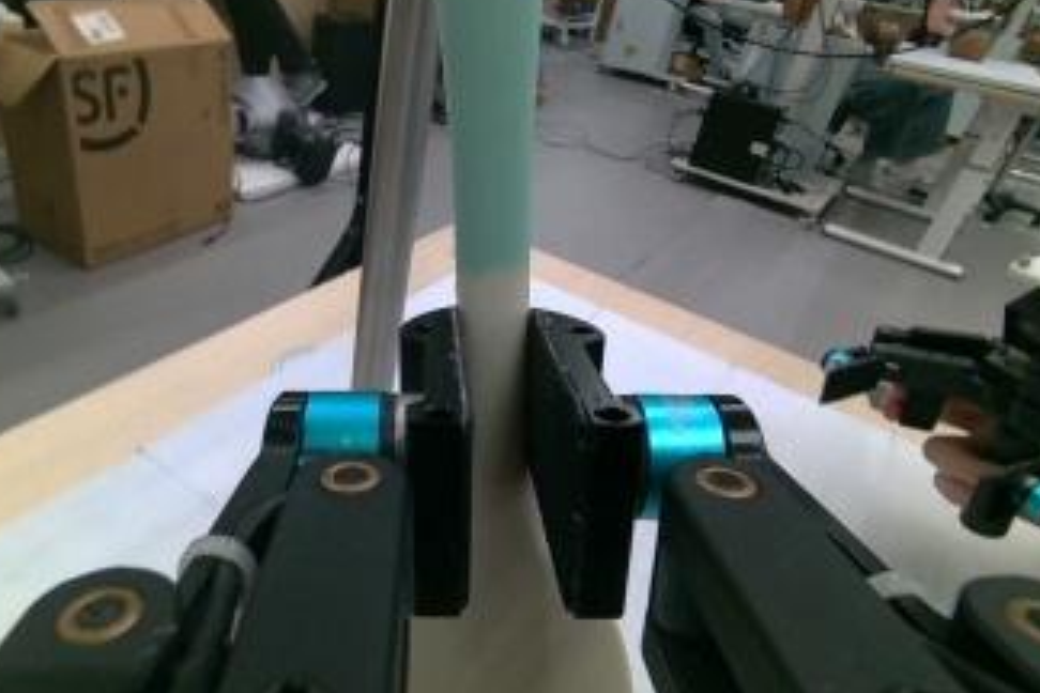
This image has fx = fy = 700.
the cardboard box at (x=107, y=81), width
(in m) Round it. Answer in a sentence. I'd estimate 0.6 meters.
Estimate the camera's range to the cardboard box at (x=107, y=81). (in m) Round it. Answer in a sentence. I'd estimate 1.6 meters.
